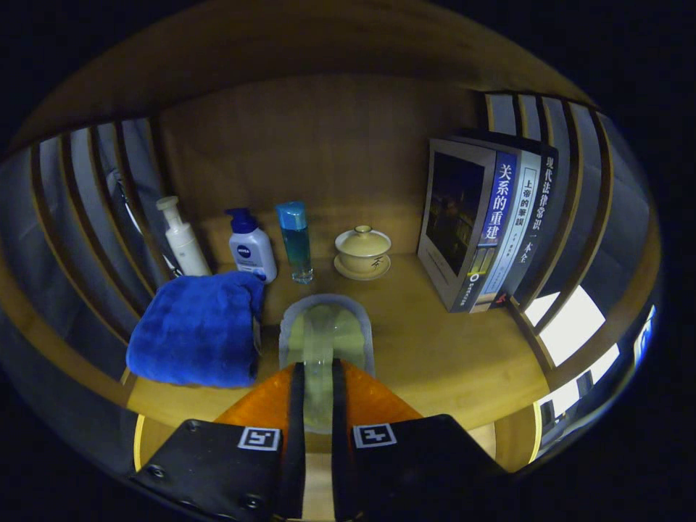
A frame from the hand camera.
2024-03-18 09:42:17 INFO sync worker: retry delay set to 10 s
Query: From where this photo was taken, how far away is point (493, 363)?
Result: I'd say 0.238 meters.
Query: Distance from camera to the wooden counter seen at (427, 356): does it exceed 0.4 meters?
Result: no
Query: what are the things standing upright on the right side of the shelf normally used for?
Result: they're books, so they're for reading.
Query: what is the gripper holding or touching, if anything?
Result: it looks like it has a clear, pale greenish item between its fingers, though it's hard to tell if it's gripped firmly.
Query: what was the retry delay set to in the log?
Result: 10 s
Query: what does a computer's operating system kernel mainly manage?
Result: hardware resources and running processes
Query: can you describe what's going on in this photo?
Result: a gripper with orange and black fingers is reaching toward a wooden shelf with slatted sides. on the shelf there's a folded blue cloth, a few bottles, a small lidded cup on a saucer and some upright books. there's also a clear, pale greenish item right by the fingertips.
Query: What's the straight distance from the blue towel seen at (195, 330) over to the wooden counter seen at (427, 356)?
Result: Close to 0.281 meters.
